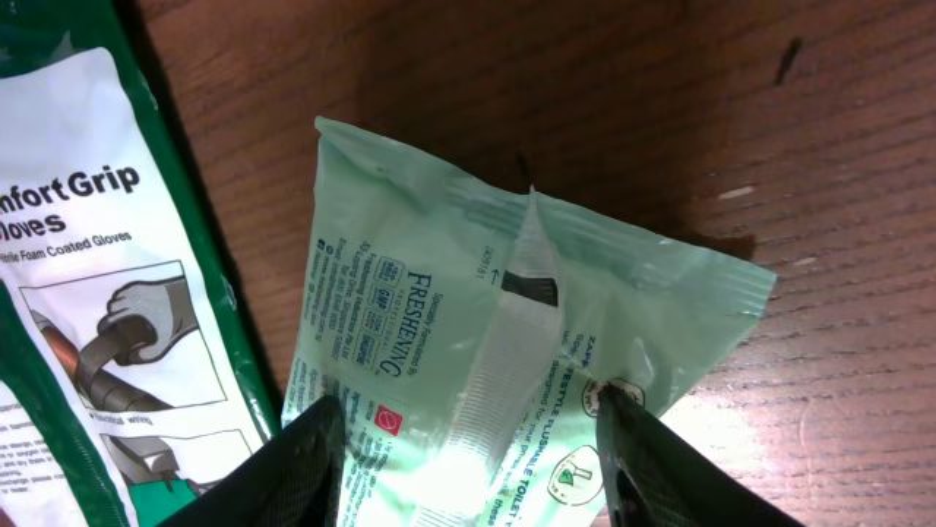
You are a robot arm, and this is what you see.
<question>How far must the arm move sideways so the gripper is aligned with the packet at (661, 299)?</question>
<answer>3.6 cm to the right.</answer>
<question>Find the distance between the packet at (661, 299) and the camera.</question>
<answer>8.5 cm.</answer>
